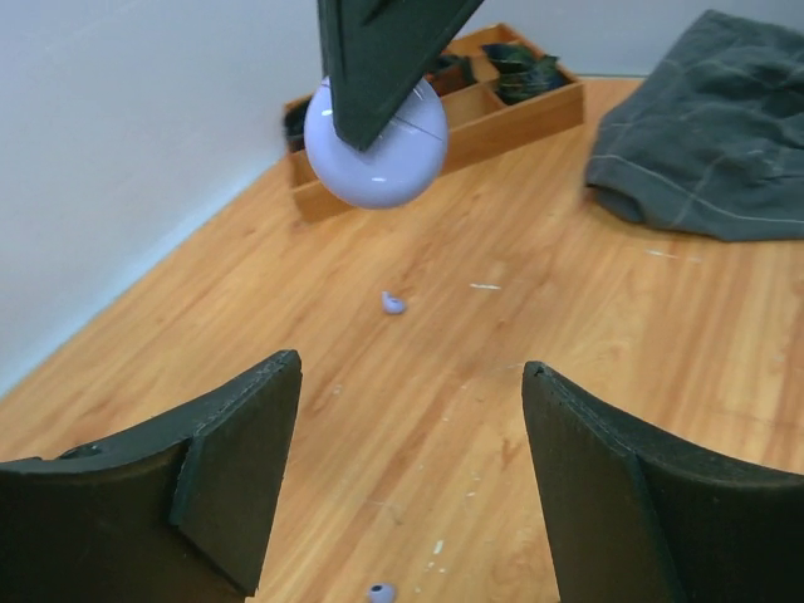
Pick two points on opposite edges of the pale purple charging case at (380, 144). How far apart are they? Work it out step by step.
Real span ≈ 4.8 cm
Edges: (305, 143), (446, 145)
Span in the image = √((446 - 305)² + (145 - 143)²) = 141 px
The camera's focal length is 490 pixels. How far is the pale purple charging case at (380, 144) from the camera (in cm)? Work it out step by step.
Depth = focal length × real span / span in the image = 490 × 4.8 / 141 = 16.7 cm
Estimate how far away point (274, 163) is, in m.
0.731
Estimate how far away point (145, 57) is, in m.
0.570
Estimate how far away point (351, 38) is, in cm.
14.7
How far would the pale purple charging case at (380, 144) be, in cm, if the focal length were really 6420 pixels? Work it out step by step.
Depth = focal length × real span / span in the image = 6420 × 4.8 / 141 = 218.6 cm
